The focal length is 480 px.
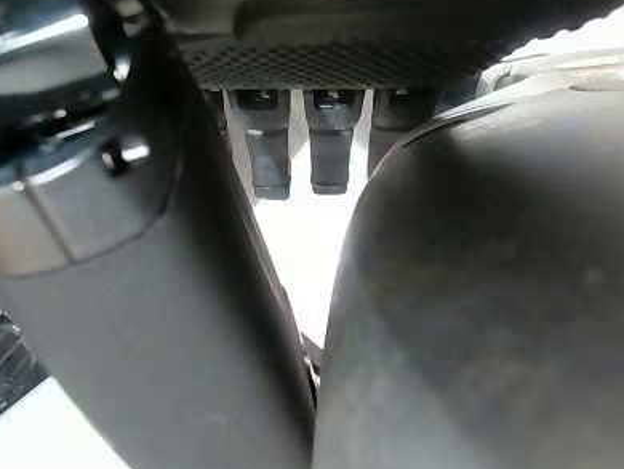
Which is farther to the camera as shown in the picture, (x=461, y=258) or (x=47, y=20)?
(x=461, y=258)

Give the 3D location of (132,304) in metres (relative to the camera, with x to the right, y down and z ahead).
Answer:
(-0.021, 0.008, 0.054)

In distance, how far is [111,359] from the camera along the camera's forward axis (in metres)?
0.06

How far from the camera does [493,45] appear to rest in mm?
65

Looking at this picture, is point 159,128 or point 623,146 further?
point 623,146

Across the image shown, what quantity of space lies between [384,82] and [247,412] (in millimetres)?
52

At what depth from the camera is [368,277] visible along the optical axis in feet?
0.25

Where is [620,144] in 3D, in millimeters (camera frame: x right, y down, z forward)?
(44, -13, 73)

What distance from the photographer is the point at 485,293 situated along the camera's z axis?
0.215 ft

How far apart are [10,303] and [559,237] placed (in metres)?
0.07

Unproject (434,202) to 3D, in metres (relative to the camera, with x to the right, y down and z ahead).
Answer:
(0.020, -0.005, 0.083)

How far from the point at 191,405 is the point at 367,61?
5.2cm

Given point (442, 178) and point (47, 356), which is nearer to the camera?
point (47, 356)

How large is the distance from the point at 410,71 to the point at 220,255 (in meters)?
0.04

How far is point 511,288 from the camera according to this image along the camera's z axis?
6.4 cm

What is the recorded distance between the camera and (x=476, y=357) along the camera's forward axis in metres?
0.06

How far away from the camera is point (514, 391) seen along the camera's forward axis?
0.05 metres

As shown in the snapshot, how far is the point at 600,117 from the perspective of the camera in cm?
8.3

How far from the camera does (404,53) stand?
0.216ft

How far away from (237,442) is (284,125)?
0.09 m
